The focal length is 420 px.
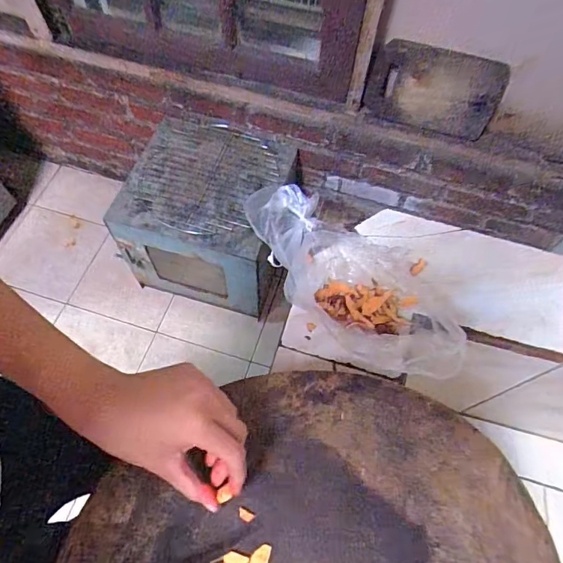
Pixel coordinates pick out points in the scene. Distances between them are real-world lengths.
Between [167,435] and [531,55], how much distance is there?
1.105 m

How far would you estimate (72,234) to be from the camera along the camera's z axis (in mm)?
1496

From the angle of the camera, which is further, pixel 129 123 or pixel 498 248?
pixel 129 123

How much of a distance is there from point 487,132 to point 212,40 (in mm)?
717

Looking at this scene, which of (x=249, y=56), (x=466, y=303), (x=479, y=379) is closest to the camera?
(x=466, y=303)

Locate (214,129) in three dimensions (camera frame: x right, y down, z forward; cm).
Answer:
(-18.6, -42.3, 117.9)

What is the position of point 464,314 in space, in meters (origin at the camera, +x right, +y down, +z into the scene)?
(0.206, 0.037, 0.477)

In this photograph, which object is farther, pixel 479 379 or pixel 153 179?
pixel 153 179

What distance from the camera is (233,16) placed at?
40.30 inches

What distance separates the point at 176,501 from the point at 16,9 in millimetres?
1237

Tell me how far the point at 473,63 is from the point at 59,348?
39.96 inches

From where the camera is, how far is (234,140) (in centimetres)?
117.4

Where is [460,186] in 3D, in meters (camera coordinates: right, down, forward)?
(0.486, -0.258, 1.155)

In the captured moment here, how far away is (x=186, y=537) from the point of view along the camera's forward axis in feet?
1.026

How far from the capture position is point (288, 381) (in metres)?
0.368

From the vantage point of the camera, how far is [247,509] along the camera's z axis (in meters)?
0.322

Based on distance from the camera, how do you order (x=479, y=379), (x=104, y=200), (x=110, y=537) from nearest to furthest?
(x=110, y=537)
(x=479, y=379)
(x=104, y=200)

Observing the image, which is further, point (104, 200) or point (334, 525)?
point (104, 200)

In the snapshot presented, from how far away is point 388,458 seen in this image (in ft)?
1.145

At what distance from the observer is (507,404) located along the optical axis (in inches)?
24.88

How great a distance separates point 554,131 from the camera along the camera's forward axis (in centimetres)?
102.7

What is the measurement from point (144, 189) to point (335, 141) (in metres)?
0.526

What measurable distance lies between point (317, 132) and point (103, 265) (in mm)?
766
